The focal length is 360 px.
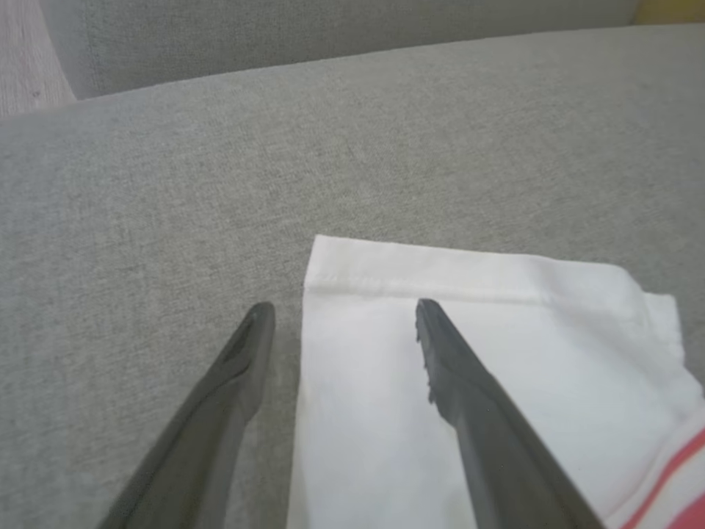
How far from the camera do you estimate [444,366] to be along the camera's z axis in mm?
80

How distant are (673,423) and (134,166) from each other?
0.200 metres

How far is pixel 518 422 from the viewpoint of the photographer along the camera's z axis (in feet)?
0.214

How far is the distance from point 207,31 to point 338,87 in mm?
146

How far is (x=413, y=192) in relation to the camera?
0.454ft

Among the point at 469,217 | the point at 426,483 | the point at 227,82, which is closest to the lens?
the point at 426,483

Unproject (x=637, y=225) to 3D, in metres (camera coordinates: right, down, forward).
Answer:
(0.116, -0.016, 0.146)

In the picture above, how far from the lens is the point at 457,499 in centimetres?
9.3

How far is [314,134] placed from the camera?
146mm

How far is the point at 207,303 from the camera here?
11.2 centimetres

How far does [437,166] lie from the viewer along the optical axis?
0.145 metres

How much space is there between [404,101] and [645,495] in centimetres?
16.4

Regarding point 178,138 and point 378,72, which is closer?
point 178,138

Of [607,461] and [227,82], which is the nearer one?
[607,461]

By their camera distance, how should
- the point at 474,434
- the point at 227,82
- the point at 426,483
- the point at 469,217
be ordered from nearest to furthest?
the point at 474,434, the point at 426,483, the point at 469,217, the point at 227,82

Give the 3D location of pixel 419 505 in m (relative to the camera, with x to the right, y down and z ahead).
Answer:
(0.018, 0.065, 0.094)

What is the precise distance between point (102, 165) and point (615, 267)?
0.193 m

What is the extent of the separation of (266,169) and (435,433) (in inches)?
4.22

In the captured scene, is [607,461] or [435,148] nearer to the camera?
[607,461]

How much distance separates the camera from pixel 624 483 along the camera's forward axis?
100 mm

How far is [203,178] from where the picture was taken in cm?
13.1

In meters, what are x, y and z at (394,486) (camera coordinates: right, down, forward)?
(0.012, 0.061, 0.095)
